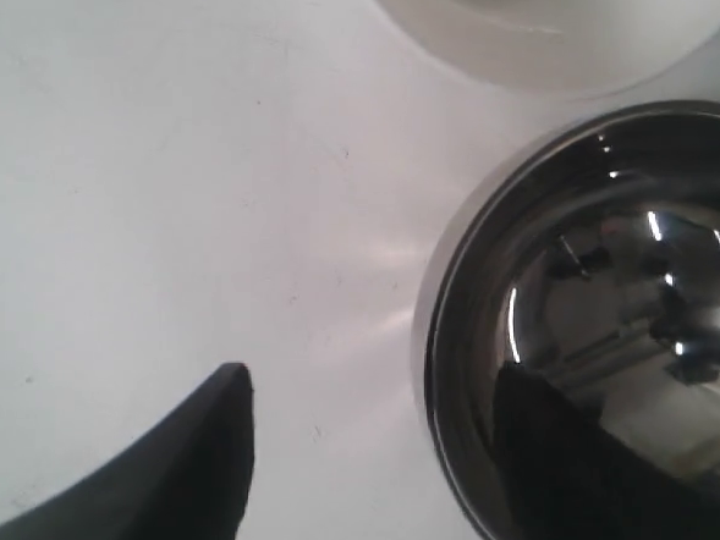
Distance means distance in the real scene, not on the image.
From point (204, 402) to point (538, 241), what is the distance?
0.091 meters

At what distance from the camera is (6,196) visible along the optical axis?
17.5 centimetres

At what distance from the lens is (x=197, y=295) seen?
0.612 feet

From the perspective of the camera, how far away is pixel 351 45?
0.183 meters

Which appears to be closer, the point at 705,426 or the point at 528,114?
the point at 705,426

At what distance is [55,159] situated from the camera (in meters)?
0.176

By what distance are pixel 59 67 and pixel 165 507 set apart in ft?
0.479

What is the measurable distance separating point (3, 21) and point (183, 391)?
4.67 inches

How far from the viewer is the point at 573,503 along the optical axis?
79 millimetres

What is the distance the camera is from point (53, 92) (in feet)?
0.568

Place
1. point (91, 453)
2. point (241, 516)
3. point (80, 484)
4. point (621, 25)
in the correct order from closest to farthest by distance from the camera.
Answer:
point (80, 484), point (241, 516), point (621, 25), point (91, 453)

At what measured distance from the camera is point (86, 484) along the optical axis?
0.078 metres

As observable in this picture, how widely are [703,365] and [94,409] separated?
0.565ft

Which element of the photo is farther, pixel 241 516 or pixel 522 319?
pixel 522 319

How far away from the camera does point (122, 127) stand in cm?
17.7

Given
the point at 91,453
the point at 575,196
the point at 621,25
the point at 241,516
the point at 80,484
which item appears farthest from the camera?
the point at 91,453

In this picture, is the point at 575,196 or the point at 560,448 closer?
the point at 560,448

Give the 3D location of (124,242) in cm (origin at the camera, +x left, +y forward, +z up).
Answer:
(7.1, 18.1, 0.8)

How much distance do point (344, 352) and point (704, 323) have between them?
0.334 feet

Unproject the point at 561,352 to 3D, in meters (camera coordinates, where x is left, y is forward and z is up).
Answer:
(-0.053, 0.160, -0.022)

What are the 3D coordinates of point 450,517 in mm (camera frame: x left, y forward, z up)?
(-30, 205, -82)

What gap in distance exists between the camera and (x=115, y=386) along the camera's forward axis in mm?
186

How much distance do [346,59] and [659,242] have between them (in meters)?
0.103
